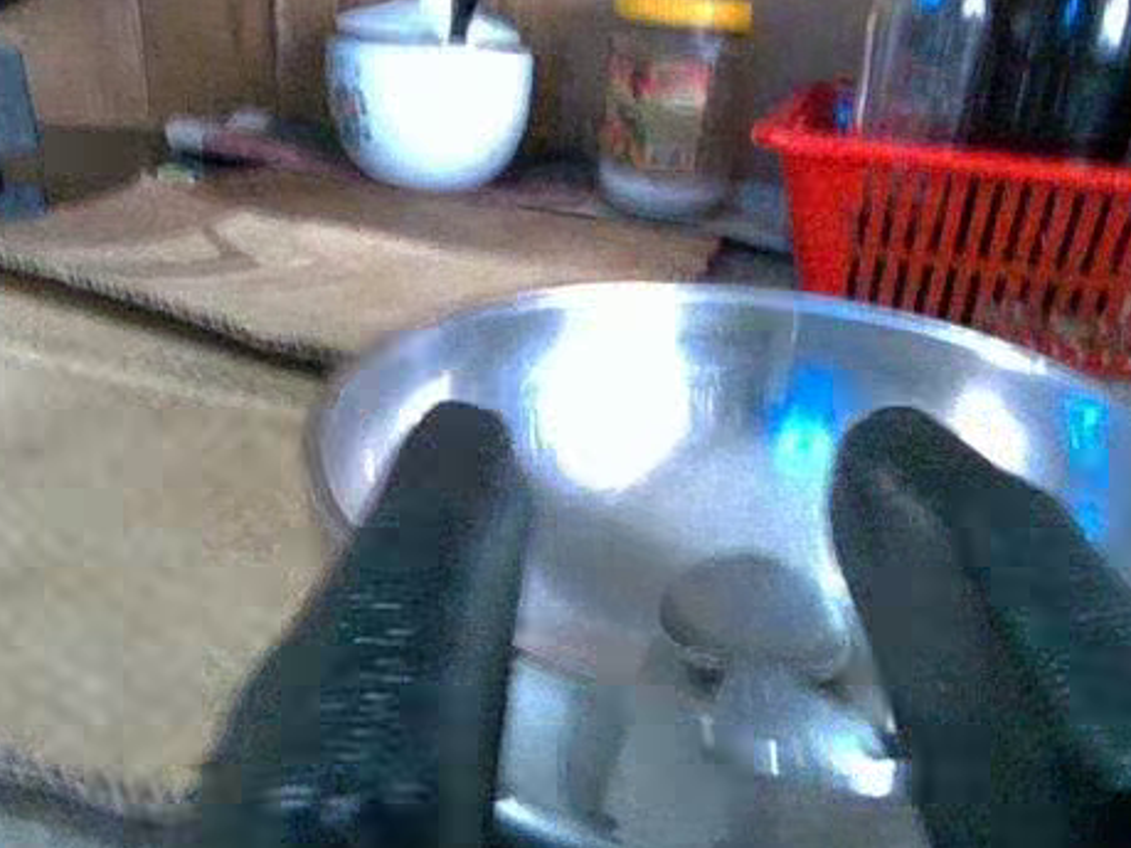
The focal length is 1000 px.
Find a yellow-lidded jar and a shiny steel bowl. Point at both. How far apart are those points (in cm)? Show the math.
Yellow-lidded jar: pixel (676, 122), depth ≈ 51.6 cm
Shiny steel bowl: pixel (681, 417), depth ≈ 20.7 cm
Gap across the image ≈ 13.6 cm
Depth gap = 51.6 - 20.7 = 30.9 cm
Straight-line distance = sqrt(gap across the image^2 + depth gap^2) = sqrt(13.6^2 + 30.9^2) = 33.8 cm
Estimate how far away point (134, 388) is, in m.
0.290
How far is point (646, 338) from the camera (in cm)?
20.8
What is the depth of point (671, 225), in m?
0.534
